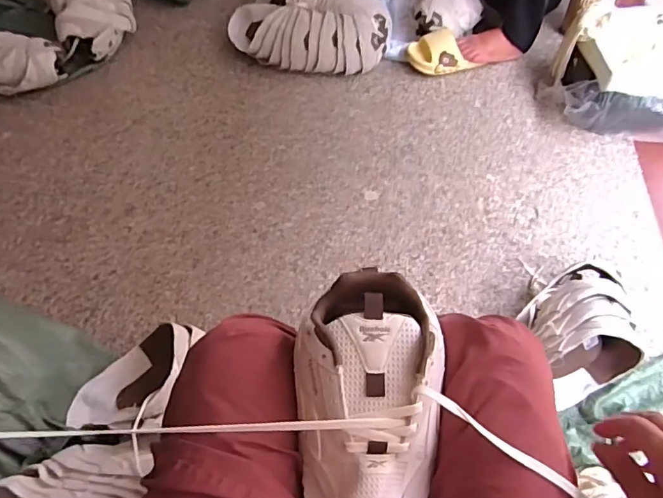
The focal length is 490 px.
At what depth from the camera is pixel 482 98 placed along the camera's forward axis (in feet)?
4.254

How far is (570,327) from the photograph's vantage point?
76.2 cm

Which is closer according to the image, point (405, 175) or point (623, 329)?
point (623, 329)

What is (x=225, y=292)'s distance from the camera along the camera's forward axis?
991 mm

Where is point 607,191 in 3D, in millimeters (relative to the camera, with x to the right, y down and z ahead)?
(640, -129, 1094)

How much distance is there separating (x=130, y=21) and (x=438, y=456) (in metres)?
1.462

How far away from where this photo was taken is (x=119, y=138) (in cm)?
126.8

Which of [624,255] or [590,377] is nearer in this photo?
[590,377]

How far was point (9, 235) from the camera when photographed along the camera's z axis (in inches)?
43.24

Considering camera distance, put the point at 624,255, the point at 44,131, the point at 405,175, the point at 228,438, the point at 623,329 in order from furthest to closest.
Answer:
the point at 44,131 → the point at 405,175 → the point at 624,255 → the point at 623,329 → the point at 228,438

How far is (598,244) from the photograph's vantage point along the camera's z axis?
3.286 feet

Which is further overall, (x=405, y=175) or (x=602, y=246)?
(x=405, y=175)

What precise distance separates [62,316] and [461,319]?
0.845m

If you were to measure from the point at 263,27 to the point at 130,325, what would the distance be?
843 millimetres

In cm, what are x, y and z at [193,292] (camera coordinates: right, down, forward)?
(-27.4, 9.1, 99.7)

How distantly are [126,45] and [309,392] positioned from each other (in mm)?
1416

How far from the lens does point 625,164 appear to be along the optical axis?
114.2 cm

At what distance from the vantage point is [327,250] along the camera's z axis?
1.036 m

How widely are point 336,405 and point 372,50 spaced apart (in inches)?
44.60

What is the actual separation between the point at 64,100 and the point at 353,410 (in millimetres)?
1308

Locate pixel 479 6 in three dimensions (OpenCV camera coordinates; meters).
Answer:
(0.422, -0.676, 1.405)

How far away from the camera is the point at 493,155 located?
3.840ft

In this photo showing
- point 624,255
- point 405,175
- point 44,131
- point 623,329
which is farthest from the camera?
point 44,131
